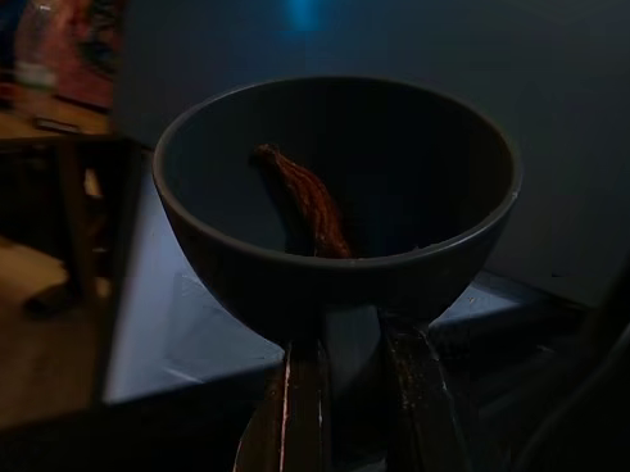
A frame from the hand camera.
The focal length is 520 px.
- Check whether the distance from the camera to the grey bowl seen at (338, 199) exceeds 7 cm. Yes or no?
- Yes.
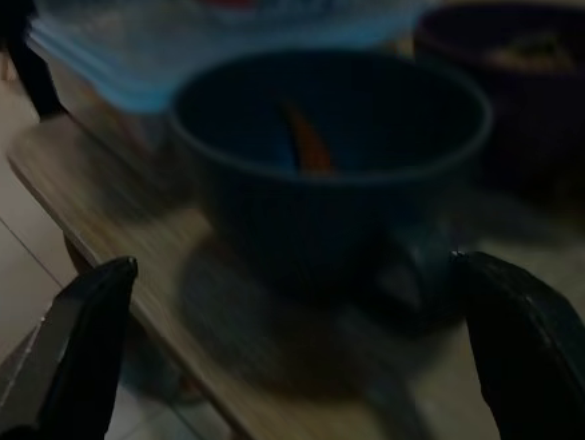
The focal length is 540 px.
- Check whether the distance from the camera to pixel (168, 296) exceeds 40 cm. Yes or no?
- No.
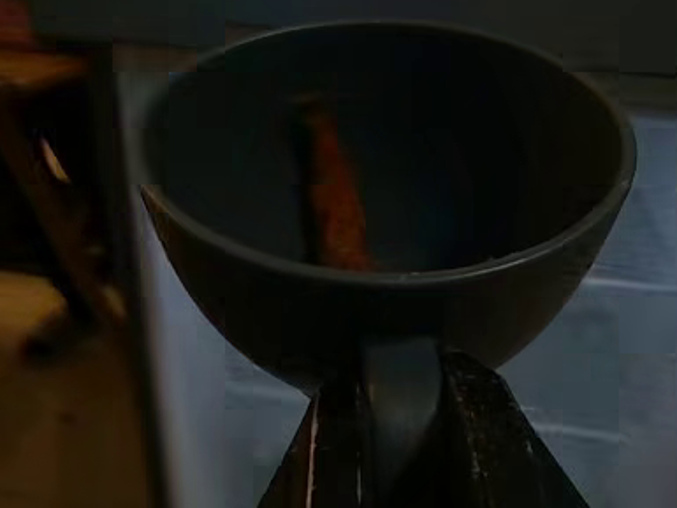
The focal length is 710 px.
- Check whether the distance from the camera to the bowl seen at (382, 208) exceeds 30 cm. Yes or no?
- No.
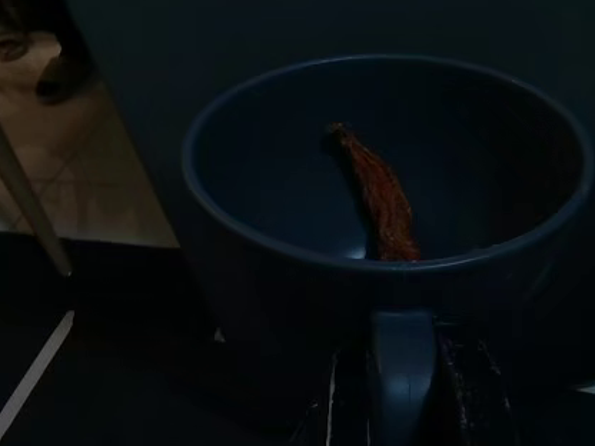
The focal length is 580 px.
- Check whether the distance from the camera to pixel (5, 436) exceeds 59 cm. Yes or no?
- Yes.
